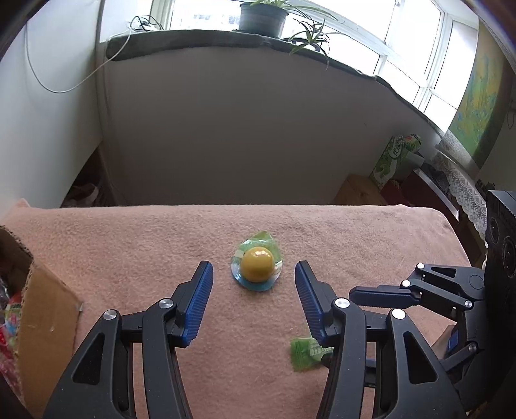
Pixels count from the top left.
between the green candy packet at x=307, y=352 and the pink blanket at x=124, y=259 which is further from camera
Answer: the pink blanket
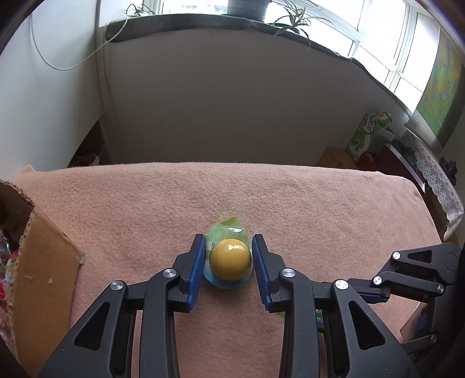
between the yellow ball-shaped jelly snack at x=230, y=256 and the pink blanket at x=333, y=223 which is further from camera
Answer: the pink blanket
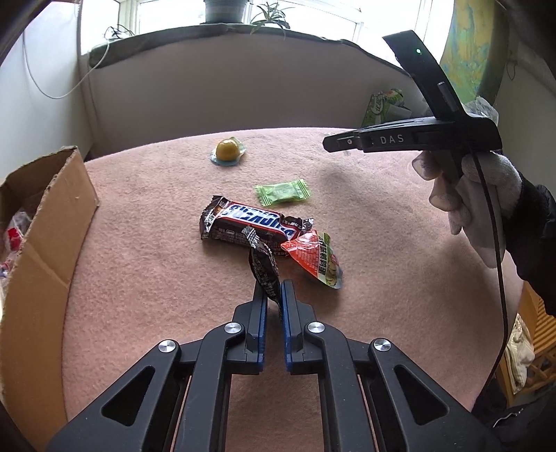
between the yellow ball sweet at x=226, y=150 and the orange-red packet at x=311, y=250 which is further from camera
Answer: the yellow ball sweet
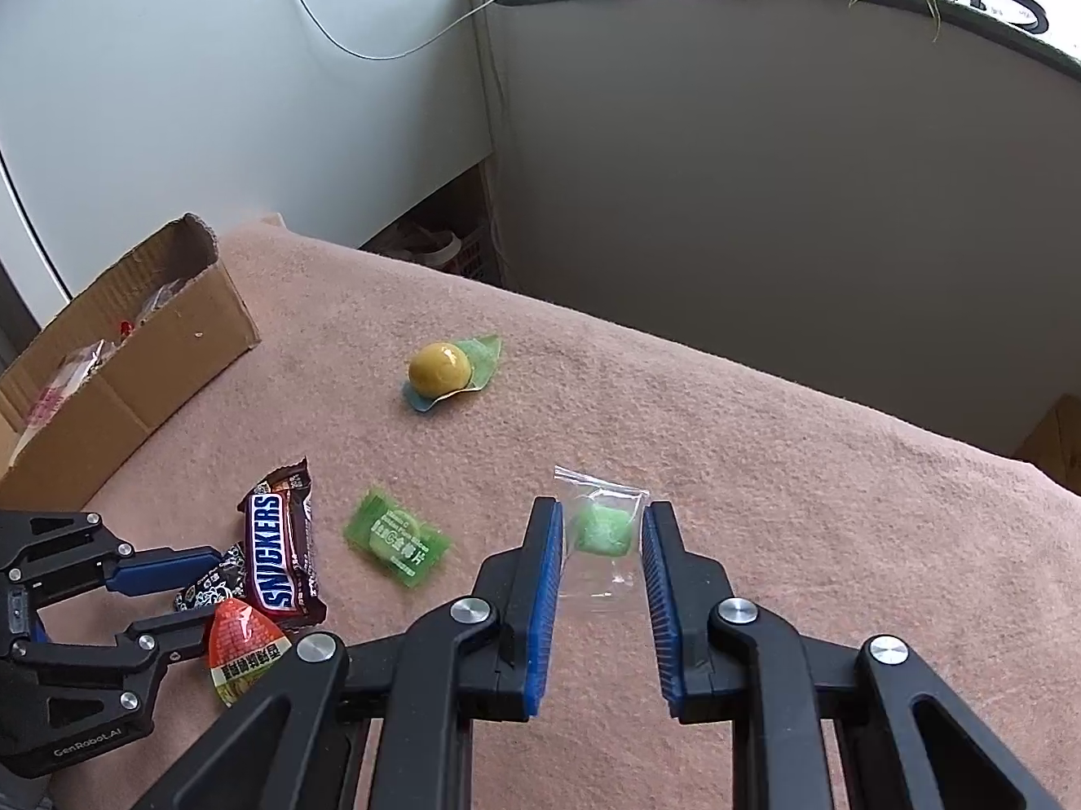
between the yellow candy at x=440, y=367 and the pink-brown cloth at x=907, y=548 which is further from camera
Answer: the yellow candy
